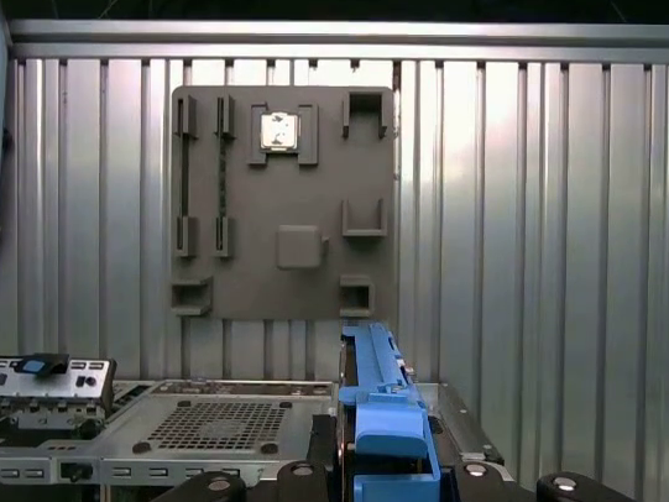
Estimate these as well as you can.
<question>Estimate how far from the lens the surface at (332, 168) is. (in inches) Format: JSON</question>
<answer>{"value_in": 17.9}</answer>
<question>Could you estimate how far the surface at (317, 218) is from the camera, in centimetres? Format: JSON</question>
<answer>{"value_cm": 45.7}</answer>
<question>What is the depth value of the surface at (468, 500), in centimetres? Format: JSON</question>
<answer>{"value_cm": 9.9}</answer>
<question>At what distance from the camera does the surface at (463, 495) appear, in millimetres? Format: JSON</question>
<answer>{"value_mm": 101}</answer>
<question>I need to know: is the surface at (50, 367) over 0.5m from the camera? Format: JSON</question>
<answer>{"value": false}</answer>
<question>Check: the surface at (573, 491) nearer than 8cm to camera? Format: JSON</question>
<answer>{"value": false}</answer>
